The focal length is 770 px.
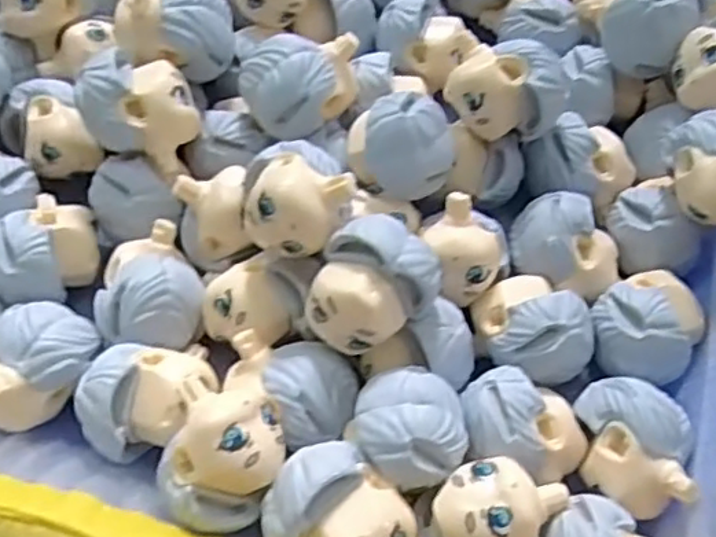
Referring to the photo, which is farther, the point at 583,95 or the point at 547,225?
the point at 583,95

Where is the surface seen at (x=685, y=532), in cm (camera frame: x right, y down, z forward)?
(6.4, 5.1, 14.7)

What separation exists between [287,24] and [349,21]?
0.017 m

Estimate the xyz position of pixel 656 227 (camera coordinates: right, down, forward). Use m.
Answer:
(0.069, -0.010, 0.176)

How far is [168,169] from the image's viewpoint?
0.182 meters

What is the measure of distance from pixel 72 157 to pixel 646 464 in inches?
5.94

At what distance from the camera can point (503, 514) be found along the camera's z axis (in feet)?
0.445

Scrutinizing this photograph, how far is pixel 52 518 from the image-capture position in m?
0.137

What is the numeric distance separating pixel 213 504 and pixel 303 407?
0.083ft

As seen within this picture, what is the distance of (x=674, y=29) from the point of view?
0.188 metres

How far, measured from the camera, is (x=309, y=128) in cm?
18.5

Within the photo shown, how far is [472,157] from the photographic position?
0.188 meters

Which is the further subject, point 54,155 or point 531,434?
point 54,155

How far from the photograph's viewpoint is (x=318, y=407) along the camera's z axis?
154mm

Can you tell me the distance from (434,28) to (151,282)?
0.347 ft

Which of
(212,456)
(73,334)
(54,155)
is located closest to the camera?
(212,456)

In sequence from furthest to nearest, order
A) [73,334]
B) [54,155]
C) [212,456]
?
[54,155] > [73,334] > [212,456]

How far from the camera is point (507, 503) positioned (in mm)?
136

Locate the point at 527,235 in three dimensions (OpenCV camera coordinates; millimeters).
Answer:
(40, -8, 179)

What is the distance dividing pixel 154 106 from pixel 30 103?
4.1 centimetres

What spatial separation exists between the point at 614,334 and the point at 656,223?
0.099ft

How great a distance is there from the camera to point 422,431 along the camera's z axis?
5.59 inches

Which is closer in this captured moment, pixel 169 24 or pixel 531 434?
pixel 531 434
